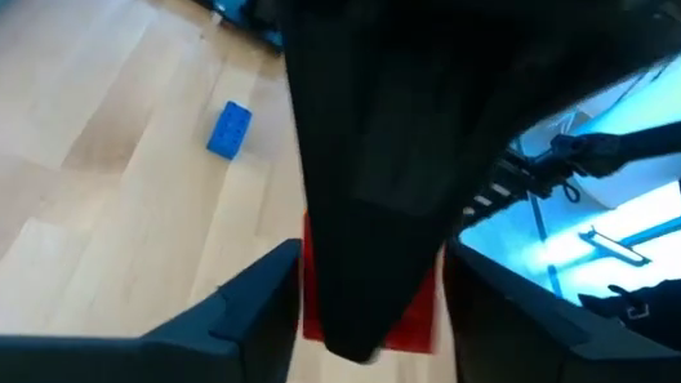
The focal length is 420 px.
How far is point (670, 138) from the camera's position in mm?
837

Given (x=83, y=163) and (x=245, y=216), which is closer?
(x=83, y=163)

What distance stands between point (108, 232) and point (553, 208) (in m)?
3.629

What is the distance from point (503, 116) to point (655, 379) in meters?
0.045

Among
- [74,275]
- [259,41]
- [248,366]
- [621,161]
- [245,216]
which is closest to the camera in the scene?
[248,366]

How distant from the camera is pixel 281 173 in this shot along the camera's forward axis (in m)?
0.507

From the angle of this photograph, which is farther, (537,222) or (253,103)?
(537,222)

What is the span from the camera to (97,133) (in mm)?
395

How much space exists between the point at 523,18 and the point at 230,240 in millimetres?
395

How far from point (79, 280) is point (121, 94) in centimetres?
20.2

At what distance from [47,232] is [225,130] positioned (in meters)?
0.200

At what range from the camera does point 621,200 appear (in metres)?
3.629

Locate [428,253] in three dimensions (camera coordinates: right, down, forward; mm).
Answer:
(17, 12, 83)

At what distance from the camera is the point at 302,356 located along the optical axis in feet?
1.337

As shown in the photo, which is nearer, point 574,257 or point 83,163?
point 83,163

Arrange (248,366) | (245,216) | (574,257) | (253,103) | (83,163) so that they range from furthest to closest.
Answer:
(574,257), (253,103), (245,216), (83,163), (248,366)

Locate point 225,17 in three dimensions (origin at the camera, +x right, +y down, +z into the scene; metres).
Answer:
(-0.159, -0.240, 0.566)

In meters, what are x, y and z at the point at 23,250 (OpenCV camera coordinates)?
(-0.244, 0.046, 0.314)

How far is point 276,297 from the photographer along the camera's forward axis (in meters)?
0.076

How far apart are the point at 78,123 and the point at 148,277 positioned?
16.5 centimetres

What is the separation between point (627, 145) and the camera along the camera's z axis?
826mm

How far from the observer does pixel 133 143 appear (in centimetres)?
41.1

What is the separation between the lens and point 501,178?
87.1 centimetres
